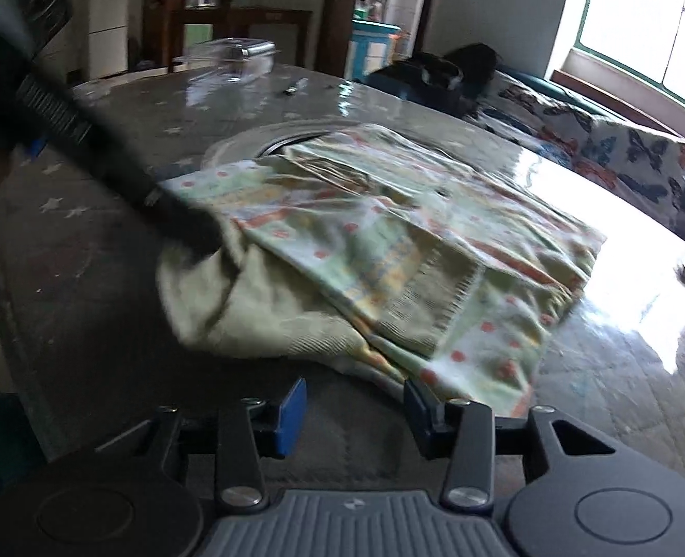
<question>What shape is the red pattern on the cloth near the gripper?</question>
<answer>Dots</answer>
<question>which one is more distant the spot at (532, 48) or the spot at (475, 287)</question>
<answer>The spot at (532, 48).</answer>
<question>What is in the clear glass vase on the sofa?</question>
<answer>There's no vase visible on the sofa.</answer>
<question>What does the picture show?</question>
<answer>A black robotic gripper faces a patterned piece of clothing or cloth on a shiny dark table, with another black arm reaching in from the left and a sofa by a window behind.</answer>
<question>In terms of distance from the camera, does the spot at (322, 280) exceed the butterfly-print sofa at pixel (613, 150)?</question>
<answer>No.</answer>
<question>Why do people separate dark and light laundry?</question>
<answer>To keep dye from dark clothes from staining the light ones.</answer>
<question>How far is the butterfly-print sofa at pixel (613, 150) located from the spot at (475, 287)?</question>
<answer>70.0 inches.</answer>
<question>What's the straight distance from the spot at (77, 198) over to the spot at (357, 284)?</question>
<answer>10.6 inches.</answer>
